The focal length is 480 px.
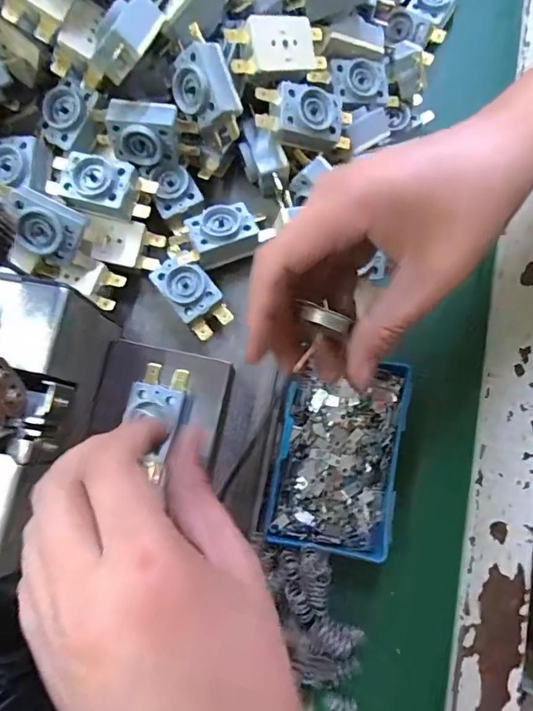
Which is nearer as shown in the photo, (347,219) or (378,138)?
(347,219)

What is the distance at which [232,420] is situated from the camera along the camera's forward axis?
0.277 metres

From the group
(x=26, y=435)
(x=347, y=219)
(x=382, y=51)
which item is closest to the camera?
(x=347, y=219)

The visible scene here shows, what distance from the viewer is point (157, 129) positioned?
0.859 ft

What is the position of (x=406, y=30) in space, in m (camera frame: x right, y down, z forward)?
(0.097, -0.225, 0.331)

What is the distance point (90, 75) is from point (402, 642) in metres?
0.375

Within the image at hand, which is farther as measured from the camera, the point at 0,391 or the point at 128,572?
the point at 0,391

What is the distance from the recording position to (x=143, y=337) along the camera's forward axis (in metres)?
0.287

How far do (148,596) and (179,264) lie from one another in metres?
0.181

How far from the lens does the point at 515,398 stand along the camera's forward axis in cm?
30.4

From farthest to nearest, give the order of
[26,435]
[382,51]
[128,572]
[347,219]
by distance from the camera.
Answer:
[382,51], [26,435], [347,219], [128,572]

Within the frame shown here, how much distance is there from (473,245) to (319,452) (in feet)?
0.515

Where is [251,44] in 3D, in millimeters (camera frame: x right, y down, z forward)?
(-8, -166, 256)

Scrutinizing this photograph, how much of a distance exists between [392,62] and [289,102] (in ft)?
0.324

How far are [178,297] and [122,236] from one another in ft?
0.162

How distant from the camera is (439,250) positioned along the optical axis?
0.611 ft

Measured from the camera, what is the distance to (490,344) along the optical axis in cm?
31.1

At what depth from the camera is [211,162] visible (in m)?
0.286

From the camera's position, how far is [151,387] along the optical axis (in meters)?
0.248

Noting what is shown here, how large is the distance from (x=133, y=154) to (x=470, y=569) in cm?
31.2

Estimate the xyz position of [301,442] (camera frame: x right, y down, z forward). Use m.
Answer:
(0.022, 0.054, 0.296)

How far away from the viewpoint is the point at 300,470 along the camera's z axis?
0.292m

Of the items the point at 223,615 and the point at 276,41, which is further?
the point at 276,41
